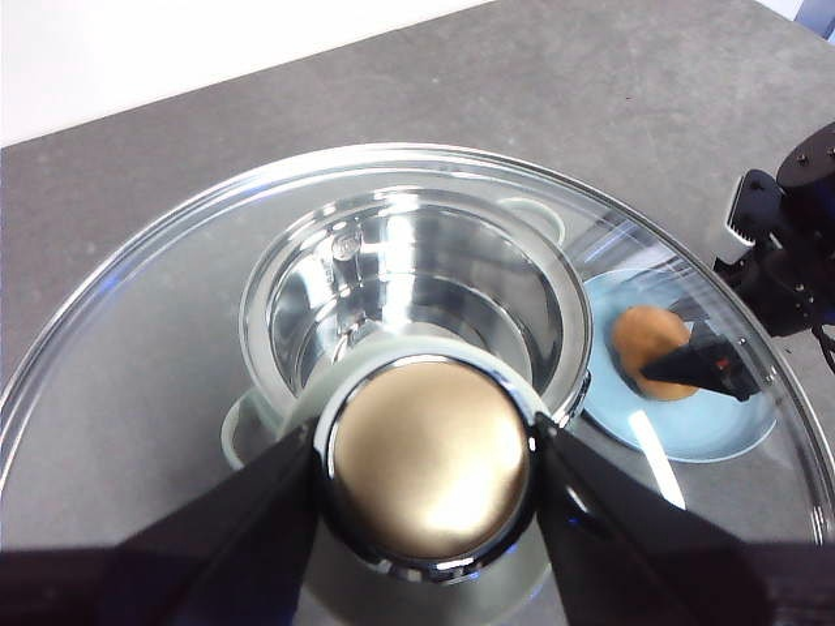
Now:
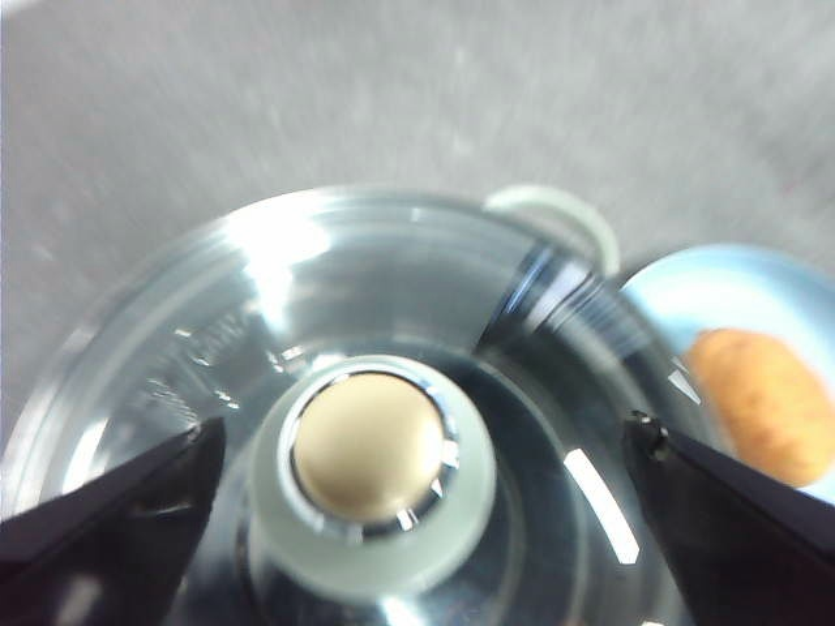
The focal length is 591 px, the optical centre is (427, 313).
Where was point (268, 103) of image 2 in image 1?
hidden
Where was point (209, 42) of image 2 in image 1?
[352, 111]
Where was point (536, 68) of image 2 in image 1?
[565, 151]
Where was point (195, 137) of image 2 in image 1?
hidden
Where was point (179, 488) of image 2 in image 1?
on the gripper
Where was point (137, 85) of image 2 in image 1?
[304, 130]
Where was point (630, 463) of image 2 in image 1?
on the gripper
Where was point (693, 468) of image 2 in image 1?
on the gripper
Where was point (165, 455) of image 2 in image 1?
on the gripper
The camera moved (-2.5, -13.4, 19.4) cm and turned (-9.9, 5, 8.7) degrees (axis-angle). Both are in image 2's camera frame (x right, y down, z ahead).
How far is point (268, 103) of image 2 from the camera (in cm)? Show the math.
Match in image 1: hidden, so can't triangulate
Estimated depth: about 46.3 cm
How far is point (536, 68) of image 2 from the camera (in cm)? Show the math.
Match in image 1: (565, 151)
Lens distortion: small
With the camera's turn undone = (565, 151) rotated by (9.9, -5, -8.7) degrees = (484, 22)
Disparity in x = 484 - 536 = -52 px
Pixels from centre = 484 - 427 = 57 px
Depth = (focal length * move right - pixels from centre * move ahead) / disparity = (591 * (-2.5) - 57 * 19.4) / (-52) = (-1477.5 - 1105.8) / (-52) = -2583.3 / (-52) = 49.7 cm
